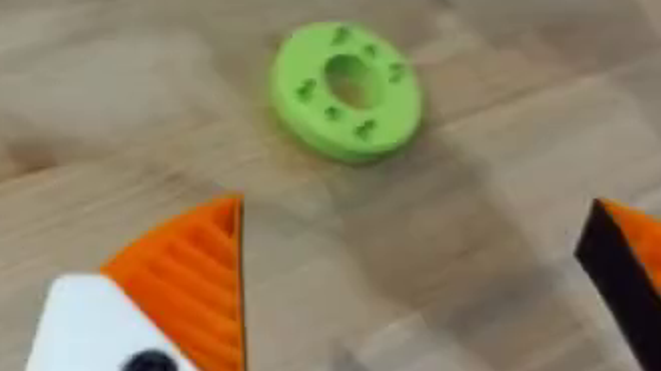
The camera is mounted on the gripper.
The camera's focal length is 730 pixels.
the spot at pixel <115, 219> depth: 34.4 cm
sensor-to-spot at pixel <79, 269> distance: 32.5 cm
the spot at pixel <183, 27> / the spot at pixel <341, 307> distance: 18.2 cm
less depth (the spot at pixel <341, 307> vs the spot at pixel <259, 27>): the spot at pixel <341, 307>
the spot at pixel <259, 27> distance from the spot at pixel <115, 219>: 15.8 cm
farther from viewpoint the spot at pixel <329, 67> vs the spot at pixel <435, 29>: the spot at pixel <435, 29>
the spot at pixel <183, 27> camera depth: 41.4 cm
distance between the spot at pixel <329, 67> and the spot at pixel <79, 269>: 19.0 cm
